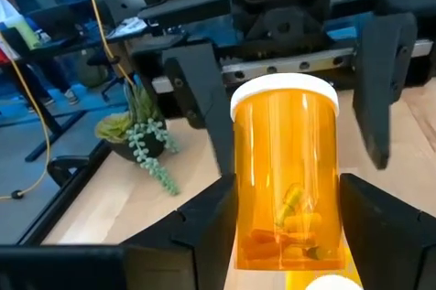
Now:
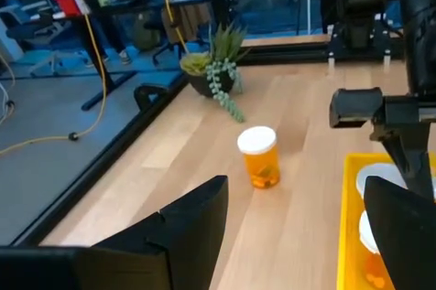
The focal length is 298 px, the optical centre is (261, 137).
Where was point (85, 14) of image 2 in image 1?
[13, 60]
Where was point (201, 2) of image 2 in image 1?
[140, 35]
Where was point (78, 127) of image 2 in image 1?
[23, 183]
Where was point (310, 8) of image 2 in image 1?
hidden
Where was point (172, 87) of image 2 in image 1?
[94, 156]
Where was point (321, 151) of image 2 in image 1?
hidden
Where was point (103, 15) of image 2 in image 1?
[35, 59]
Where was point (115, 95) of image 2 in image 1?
[64, 140]
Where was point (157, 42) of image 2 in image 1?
[105, 77]
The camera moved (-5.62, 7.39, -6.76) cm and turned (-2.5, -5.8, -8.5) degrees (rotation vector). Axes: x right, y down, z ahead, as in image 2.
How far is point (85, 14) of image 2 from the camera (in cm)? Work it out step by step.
In image 1: (13, 60)
Lens distortion: small
With the camera's turn undone = (13, 60) rotated by (2.5, 5.8, 8.5) degrees = (71, 20)
Shift in x = 71 − 85 = -14 px
Pixels from centre = 71 − 261 = -190 px
Depth = (focal length × move right − pixels from centre × move ahead) / shift = (298 × (-5.62) − (-190) × (-6.76)) / (-14) = (-1674.76 − 1284.4) / (-14) = -2959.16 / (-14) = 211.4 cm
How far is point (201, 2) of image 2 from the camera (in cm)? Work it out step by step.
In image 1: (140, 35)
Lens distortion: small
With the camera's turn undone = (140, 35) rotated by (2.5, 5.8, 8.5) degrees = (189, 9)
Shift in x = 189 − 201 = -12 px
Pixels from centre = 189 − 261 = -72 px
Depth = (focal length × move right − pixels from centre × move ahead) / shift = (298 × (-5.62) − (-72) × (-6.76)) / (-12) = (-1674.76 − 486.72) / (-12) = -2161.48 / (-12) = 180.1 cm
